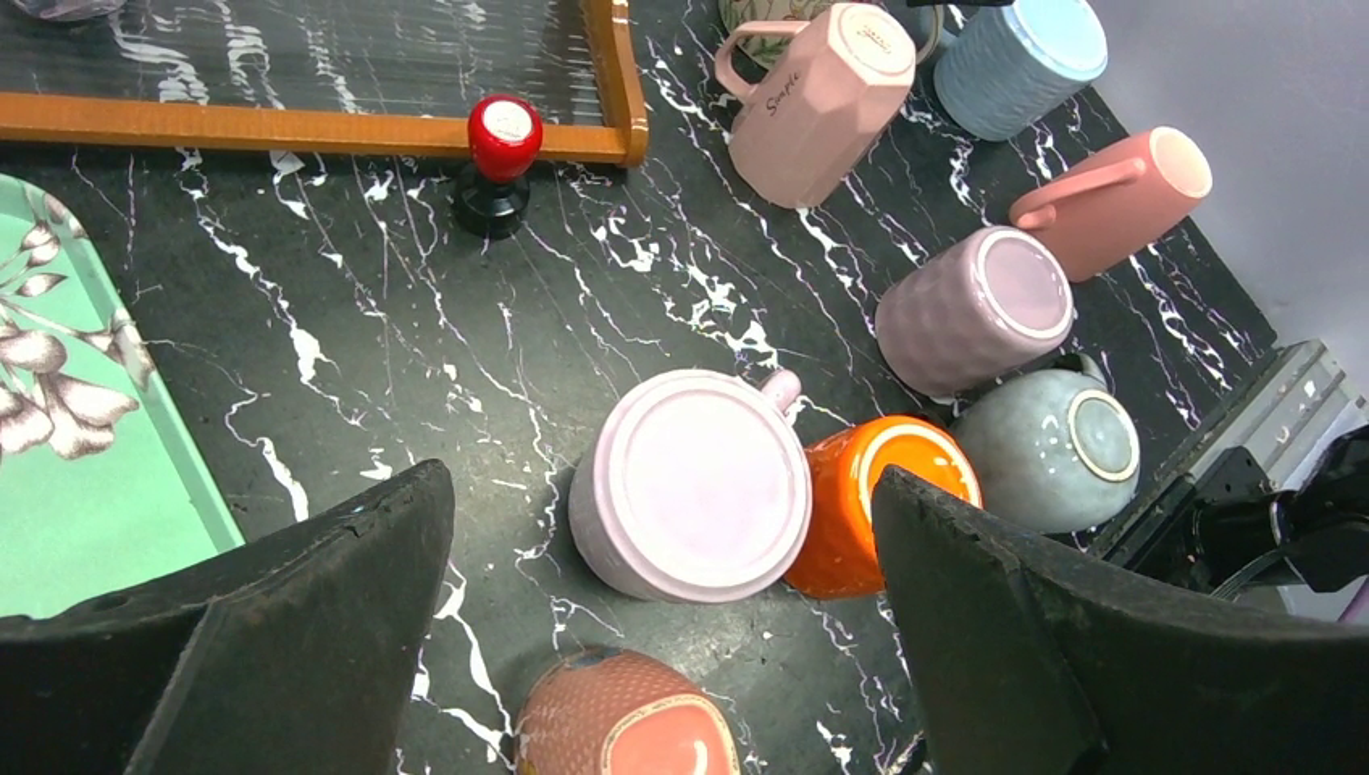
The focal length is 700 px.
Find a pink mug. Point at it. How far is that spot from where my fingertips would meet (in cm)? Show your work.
Where the fingertips would meet: pixel (660, 477), depth ≈ 14.9 cm
Pink mug: pixel (1129, 192), depth ≈ 48.0 cm
Forward = object depth − fingertip depth = 48.0 − 14.9 = 33.1 cm
Right of the fingertips ≈ 32.1 cm
Down from the fingertips ≈ -15.8 cm
Distance = √(forward² + right² + down²) = √(33.1² + 32.1² + (-15.8)²) = 48.7 cm
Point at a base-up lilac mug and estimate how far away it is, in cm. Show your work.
Pixel: (691, 488)
Opposite edges: (690, 370), (690, 601)
Size in pixels = 601 − 370 = 231 px
True size ≈ 9.9 cm
Distance = focal length × true size / size in pixels = 700 × 9.9 / 231 = 30.0 cm
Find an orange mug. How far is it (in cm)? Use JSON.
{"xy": [833, 572], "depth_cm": 35.0}
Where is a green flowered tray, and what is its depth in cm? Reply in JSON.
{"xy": [117, 517], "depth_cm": 28.7}
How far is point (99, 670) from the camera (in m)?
0.057
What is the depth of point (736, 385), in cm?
31.9
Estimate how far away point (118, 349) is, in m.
0.305
